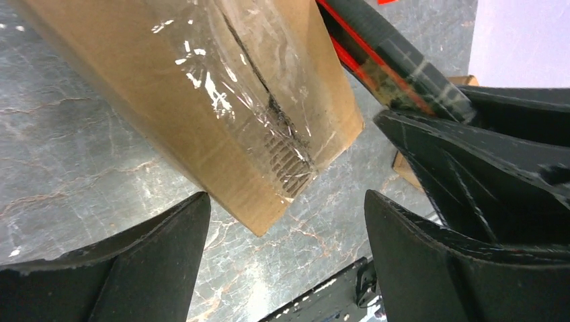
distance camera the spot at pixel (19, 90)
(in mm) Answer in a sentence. The estimated depth of the spot at pixel (19, 90) from the camera is 165 mm.
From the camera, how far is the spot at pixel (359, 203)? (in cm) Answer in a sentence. In this image, the depth of the spot at pixel (359, 203) is roughly 42.4 cm.
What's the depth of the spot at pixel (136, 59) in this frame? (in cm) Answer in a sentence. The z-distance from the camera to the spot at pixel (136, 59) is 9.7 cm.
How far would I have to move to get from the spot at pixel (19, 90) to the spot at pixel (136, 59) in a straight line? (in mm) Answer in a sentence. The straight-line distance between the spot at pixel (19, 90) and the spot at pixel (136, 59) is 123 mm.
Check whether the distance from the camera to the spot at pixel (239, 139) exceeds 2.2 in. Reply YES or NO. YES.
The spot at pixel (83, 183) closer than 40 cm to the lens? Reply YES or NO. YES.
